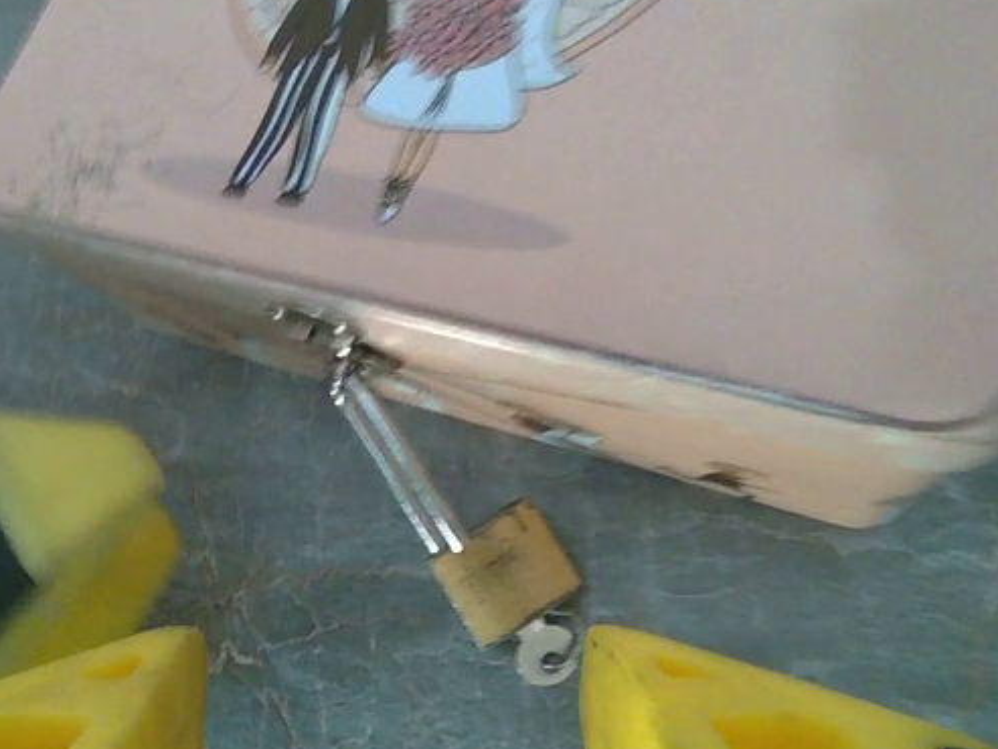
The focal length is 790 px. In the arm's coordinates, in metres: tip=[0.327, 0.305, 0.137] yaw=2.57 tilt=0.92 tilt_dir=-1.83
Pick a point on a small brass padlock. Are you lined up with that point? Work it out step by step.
Small brass padlock: at (509, 571)
Spot straight below the gripper: (482, 675)
Offset right in the picture ≈ -0.011 m (measured parallel to the ground, though from here the point appears right of the landing spot)
Offset up in the picture ≈ 0.026 m
Picture right, in the arm's axes = (cos(yaw), sin(yaw)) = (cos(2.57), sin(2.57)) = (-0.841, 0.541)
Picture up, in the arm's axes = (-sin(yaw), cos(yaw)) = (-0.541, -0.841)
Move = offset right × picture right + offset up × picture up = -0.011 × (-0.841, 0.541) + 0.026 × (-0.541, -0.841) = (-0.005, -0.028) m
Target = tip + move = (0.327, 0.305) + (-0.005, -0.028) = (0.322, 0.277) m
Distance to move = √((-0.005)² + (-0.028)²) = 0.028 m
Lined up (within 0.02 m)? 0.028 ≥ 0.02, so no
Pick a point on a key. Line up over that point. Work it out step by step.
Key: at (547, 652)
Spot straight below the gripper: (482, 675)
Offset right in the picture ≈ -0.006 m (measured parallel to the ground, though from here the point appears right of the landing spot)
Offset up in the picture ≈ 0.008 m
Picture right, in the arm's axes = (cos(yaw), sin(yaw)) = (cos(2.57), sin(2.57)) = (-0.841, 0.541)
Picture up, in the arm's axes = (-sin(yaw), cos(yaw)) = (-0.541, -0.841)
Move = offset right × picture right + offset up × picture up = -0.006 × (-0.841, 0.541) + 0.008 × (-0.541, -0.841) = (0.001, -0.010) m
Target = tip + move = (0.327, 0.305) + (0.001, -0.010) = (0.328, 0.295) m
Distance to move = √(0.001² + (-0.010)²) = 0.010 m
Lined up already (within 0.02 m)? 0.010 < 0.02, so yes
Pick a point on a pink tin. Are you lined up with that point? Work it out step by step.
Pink tin: at (709, 193)
Spot straight below the gripper: (482, 675)
Offset right in the picture ≈ 0.044 m
Offset up in the picture ≈ 0.077 m
Picture right, in the arm's axes = (cos(yaw), sin(yaw)) = (cos(2.57), sin(2.57)) = (-0.841, 0.541)
Picture up, in the arm's axes = (-sin(yaw), cos(yaw)) = (-0.541, -0.841)
Move = offset right × picture right + offset up × picture up = 0.044 × (-0.841, 0.541) + 0.077 × (-0.541, -0.841) = (-0.079, -0.041) m
Target = tip + move = (0.327, 0.305) + (-0.079, -0.041) = (0.248, 0.264) m
Distance to move = √((-0.079)² + (-0.041)²) = 0.089 m
Lined up (within 0.02 m)? 0.089 ≥ 0.02, so no
